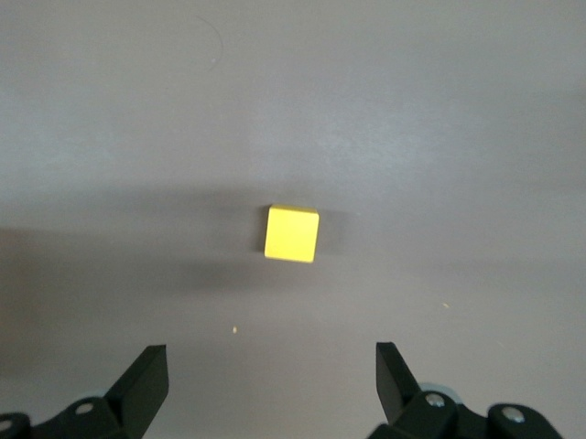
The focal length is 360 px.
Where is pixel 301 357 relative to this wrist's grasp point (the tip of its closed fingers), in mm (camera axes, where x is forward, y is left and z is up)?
(258, -18, -103)

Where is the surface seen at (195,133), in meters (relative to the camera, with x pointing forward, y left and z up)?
(0.389, 0.110, 0.097)

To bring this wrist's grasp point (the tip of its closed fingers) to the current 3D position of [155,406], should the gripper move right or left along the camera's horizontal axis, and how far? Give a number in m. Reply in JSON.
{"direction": "left", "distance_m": 0.044}

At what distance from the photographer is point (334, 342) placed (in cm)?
41.8

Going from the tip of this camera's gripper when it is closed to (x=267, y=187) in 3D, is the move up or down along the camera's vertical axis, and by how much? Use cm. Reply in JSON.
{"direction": "up", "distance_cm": 9.7}

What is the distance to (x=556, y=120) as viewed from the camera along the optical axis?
0.380m

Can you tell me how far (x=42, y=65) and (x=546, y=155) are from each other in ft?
1.835

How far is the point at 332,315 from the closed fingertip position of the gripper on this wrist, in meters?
0.261

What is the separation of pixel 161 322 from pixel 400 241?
295mm

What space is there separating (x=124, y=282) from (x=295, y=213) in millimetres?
226

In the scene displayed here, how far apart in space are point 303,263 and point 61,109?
1.047 feet

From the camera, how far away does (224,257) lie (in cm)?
40.7

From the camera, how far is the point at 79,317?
42.0cm

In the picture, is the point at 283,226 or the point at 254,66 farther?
the point at 254,66

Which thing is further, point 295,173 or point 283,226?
point 295,173

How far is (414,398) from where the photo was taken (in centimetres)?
10.9

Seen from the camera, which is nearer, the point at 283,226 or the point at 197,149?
the point at 283,226

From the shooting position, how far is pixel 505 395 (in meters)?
0.424

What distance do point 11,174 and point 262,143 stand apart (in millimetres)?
288

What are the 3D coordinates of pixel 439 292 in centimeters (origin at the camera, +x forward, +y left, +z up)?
(40.8, -16.6, -8.3)

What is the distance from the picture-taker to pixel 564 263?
0.401 metres

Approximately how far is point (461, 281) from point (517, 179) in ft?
0.424

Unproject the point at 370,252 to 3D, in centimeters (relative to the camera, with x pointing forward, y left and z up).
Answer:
(40.4, -8.5, -3.6)

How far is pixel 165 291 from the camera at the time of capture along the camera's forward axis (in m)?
0.414

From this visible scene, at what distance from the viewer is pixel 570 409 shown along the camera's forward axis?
1.392ft
